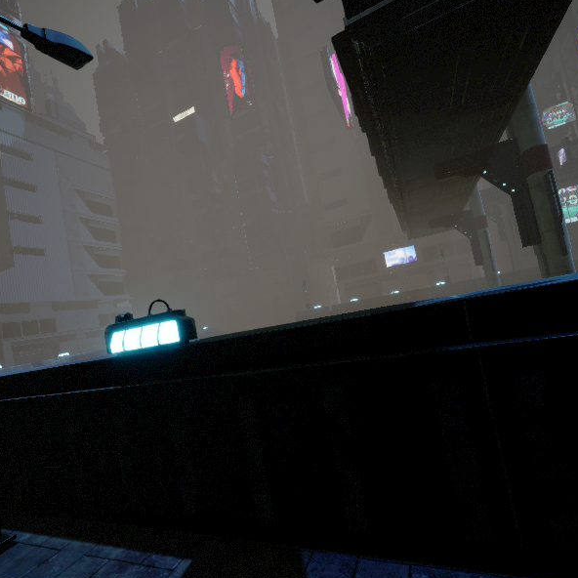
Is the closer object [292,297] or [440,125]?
[440,125]

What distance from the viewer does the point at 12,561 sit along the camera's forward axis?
3497mm

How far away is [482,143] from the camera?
557 inches

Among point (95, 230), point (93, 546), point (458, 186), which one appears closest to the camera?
point (93, 546)

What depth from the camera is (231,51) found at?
6859 centimetres

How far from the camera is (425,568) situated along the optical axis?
2.39m

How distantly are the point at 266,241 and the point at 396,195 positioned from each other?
43.8 meters

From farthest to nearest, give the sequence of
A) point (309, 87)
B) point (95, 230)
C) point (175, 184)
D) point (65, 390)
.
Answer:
1. point (175, 184)
2. point (95, 230)
3. point (309, 87)
4. point (65, 390)

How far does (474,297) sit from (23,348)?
221 feet

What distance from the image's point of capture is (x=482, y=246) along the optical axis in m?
26.1

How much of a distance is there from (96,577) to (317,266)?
237 feet

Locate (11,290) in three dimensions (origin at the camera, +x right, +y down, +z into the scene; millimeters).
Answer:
(-45311, 265, 51737)

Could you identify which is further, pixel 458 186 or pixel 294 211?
pixel 294 211

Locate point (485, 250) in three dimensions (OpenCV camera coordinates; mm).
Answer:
(16472, -3217, 25911)

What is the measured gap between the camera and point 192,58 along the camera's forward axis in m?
69.7

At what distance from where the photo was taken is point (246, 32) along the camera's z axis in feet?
224

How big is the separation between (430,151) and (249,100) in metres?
66.1

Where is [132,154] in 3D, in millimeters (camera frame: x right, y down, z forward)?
(-39764, -34067, 80364)

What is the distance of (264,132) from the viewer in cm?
6692

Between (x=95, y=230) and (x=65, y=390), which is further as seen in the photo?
(x=95, y=230)

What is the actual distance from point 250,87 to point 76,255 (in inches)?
1949

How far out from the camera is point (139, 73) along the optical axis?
76099 millimetres

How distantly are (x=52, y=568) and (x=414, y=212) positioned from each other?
26.3 meters
